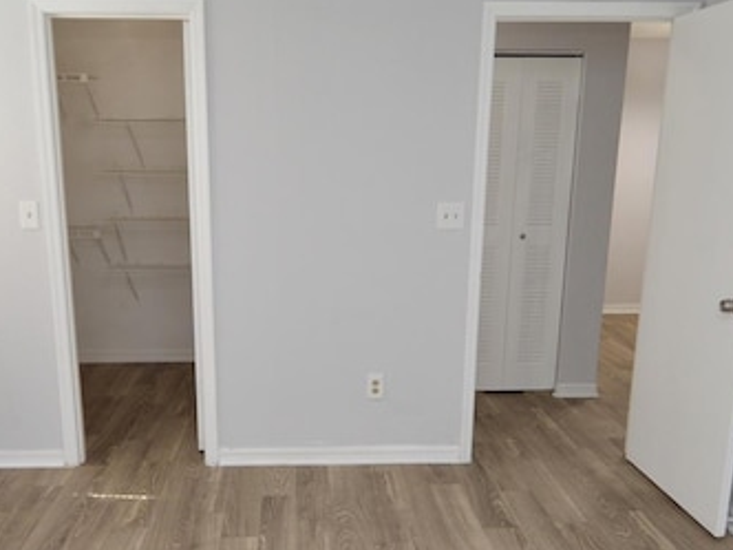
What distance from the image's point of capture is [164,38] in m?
4.91

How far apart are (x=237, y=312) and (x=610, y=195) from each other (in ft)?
7.83

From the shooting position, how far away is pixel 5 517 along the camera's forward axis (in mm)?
2862

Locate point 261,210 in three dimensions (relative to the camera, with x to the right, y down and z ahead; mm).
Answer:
(-470, -276, 3314)

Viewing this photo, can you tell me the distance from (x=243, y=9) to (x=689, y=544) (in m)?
2.76

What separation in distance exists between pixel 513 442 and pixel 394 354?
881 mm

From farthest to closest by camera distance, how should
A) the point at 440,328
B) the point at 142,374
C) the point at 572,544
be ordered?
1. the point at 142,374
2. the point at 440,328
3. the point at 572,544

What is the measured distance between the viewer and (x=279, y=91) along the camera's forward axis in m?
3.24

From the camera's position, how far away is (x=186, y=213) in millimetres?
5098

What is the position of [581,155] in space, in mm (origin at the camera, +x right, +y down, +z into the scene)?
(1208, -661, 4465)

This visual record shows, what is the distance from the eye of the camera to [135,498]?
309 cm

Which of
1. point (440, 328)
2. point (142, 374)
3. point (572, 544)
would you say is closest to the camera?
point (572, 544)

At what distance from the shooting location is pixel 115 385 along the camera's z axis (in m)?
4.69

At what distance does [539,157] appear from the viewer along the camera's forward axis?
14.7 feet

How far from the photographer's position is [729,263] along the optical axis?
2.86 metres

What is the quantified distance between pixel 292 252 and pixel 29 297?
119 centimetres

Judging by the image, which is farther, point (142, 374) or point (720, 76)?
point (142, 374)

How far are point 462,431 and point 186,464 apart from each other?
4.38 feet

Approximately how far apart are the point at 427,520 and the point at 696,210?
5.32 feet

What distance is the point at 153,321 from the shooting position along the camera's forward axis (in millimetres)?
5220

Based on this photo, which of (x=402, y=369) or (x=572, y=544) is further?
(x=402, y=369)

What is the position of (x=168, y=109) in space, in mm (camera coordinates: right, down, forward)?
(-1319, -1085, 4993)
